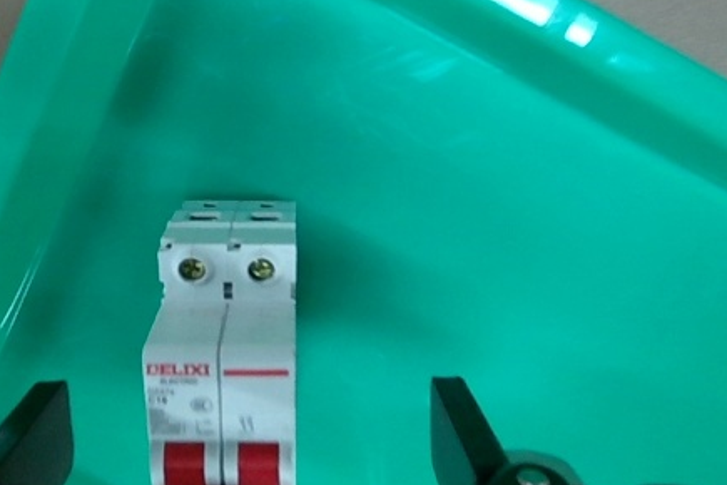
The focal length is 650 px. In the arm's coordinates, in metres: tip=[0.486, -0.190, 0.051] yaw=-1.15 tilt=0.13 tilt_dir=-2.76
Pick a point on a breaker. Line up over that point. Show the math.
Breaker: pixel (226, 358)
Spot straight below the gripper: (250, 393)
Error right in the image ≈ -0.004 m
Error up in the image ≈ 0.017 m
Image right, in the arm's axes = (cos(yaw), sin(yaw)) = (cos(-1.15), sin(-1.15)) = (0.408, -0.913)
Image up, in the arm's axes = (-sin(yaw), cos(yaw)) = (0.913, 0.408)
Move = error right × image right + error up × image up = -0.004 × (0.408, -0.913) + 0.017 × (0.913, 0.408) = (0.014, 0.011) m
New position = tip + move = (0.486, -0.190) + (0.014, 0.011) = (0.500, -0.179) m
Distance to move = √(0.014² + 0.011²) = 0.018 m
Lined up before the move (within 0.02 m)? 0.018 < 0.02, so yes
